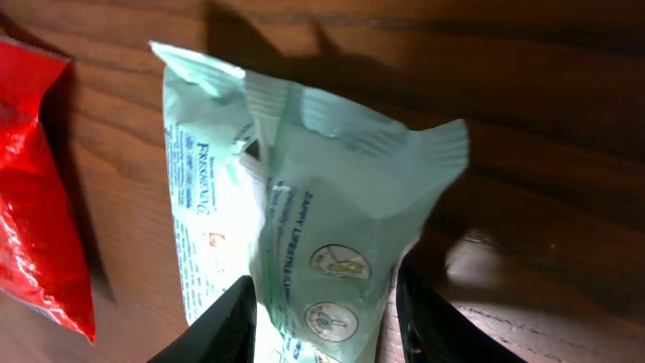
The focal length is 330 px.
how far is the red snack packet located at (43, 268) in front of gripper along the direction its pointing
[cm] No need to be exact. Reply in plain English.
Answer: The remaining forward travel before the fingers are even with the red snack packet is 6 cm.
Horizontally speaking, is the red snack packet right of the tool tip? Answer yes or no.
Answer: No.
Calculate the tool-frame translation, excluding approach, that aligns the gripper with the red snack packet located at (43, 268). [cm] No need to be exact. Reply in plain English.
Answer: The alignment correction needed for the red snack packet located at (43, 268) in gripper coordinates is 14 cm left and 4 cm down.
